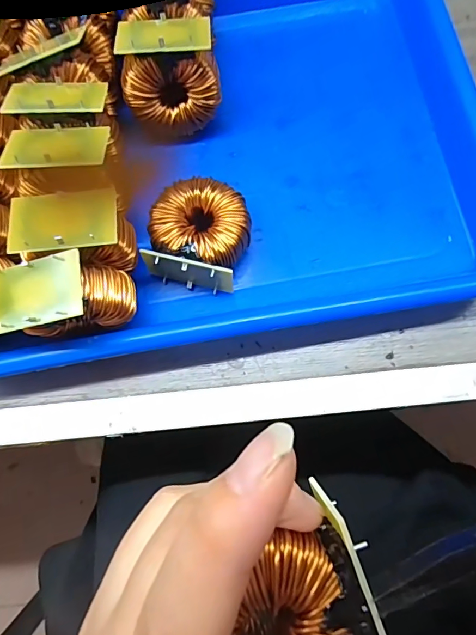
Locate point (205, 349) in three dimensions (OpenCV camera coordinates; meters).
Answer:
(-0.019, 0.018, 0.247)

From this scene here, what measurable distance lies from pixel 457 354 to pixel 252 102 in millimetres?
202

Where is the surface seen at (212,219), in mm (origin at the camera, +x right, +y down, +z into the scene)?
(-14, -54, 241)

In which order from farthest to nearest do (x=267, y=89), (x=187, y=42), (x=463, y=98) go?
(x=267, y=89)
(x=463, y=98)
(x=187, y=42)

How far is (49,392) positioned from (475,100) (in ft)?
0.961

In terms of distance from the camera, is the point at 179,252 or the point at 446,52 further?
the point at 446,52

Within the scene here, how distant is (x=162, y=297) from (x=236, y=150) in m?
0.106

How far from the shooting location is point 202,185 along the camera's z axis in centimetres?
24.2

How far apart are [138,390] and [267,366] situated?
0.241 feet

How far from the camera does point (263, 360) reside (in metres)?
0.246

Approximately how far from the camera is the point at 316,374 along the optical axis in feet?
0.796

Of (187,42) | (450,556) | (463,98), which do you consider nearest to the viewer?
(450,556)

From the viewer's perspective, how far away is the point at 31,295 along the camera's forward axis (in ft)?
0.641

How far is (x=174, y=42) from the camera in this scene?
0.224 metres

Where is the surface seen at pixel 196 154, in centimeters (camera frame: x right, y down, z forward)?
(-2.6, -10.3, 27.5)

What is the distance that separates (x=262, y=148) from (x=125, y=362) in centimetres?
15.7

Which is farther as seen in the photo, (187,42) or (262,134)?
(262,134)

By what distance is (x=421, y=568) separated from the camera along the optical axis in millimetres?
115

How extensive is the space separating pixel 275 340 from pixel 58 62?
190 mm

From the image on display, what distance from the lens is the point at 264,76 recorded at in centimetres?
29.2

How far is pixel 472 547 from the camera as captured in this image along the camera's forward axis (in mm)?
114

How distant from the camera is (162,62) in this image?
234 mm

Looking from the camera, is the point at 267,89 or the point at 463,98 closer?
the point at 463,98
